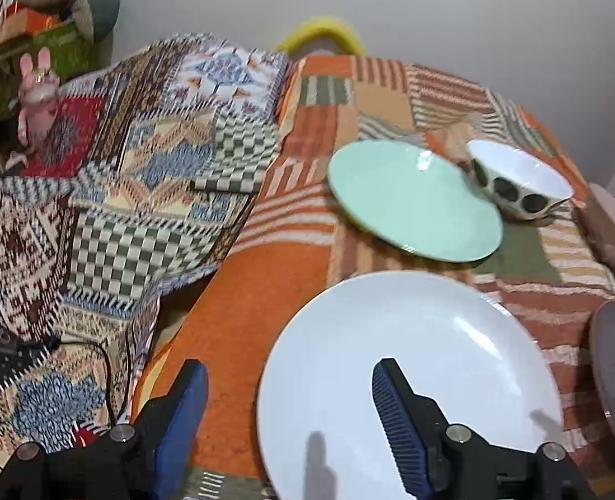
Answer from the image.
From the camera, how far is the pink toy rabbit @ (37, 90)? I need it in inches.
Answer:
Around 19.3 inches.
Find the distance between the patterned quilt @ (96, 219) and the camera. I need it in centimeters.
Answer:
About 37.1 centimeters from the camera.
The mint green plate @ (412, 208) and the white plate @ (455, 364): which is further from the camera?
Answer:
The mint green plate is deeper.
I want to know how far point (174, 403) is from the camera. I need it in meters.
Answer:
0.082 meters, roughly.
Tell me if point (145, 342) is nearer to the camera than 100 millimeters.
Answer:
No
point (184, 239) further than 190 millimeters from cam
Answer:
Yes
